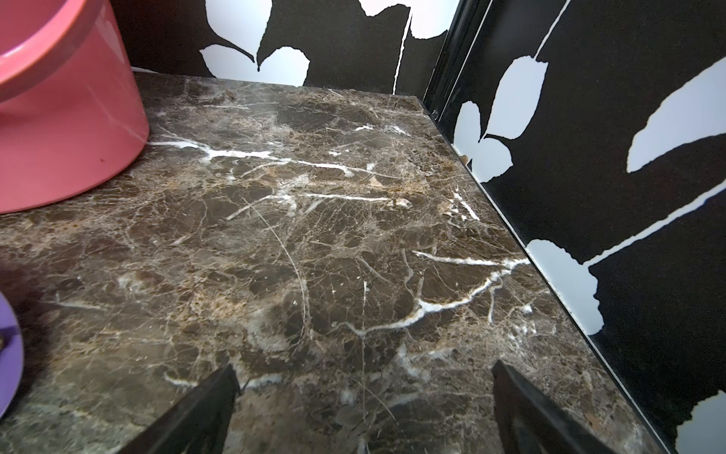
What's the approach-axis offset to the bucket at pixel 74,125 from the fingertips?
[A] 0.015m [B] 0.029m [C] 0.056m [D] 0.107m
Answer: D
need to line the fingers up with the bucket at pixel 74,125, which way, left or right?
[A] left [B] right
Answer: A
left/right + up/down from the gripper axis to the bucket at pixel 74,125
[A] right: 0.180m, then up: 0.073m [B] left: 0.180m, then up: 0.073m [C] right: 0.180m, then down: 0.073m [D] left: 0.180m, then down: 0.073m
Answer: B
